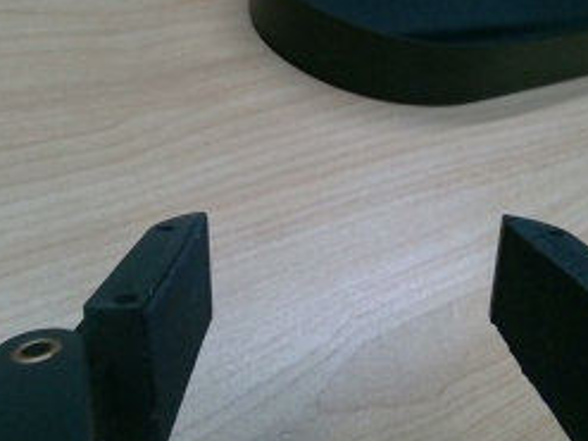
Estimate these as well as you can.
What's the distance between pixel [332, 237] and pixel [191, 44] (meters)? Round it. Digits only.
0.13

Is pixel [555, 380] more distant from the camera than 0.1 m?
No

Estimate depth: pixel [191, 44]. (in meters) Round it. Digits only.
0.24

How far is pixel [115, 363] from where the picture was taken (meters)? Round it. Digits only.
0.07

I need the actual distance from pixel [277, 253] to pixel [115, 363], not the on-screen one. (in meters) Round it. Digits only.
0.10

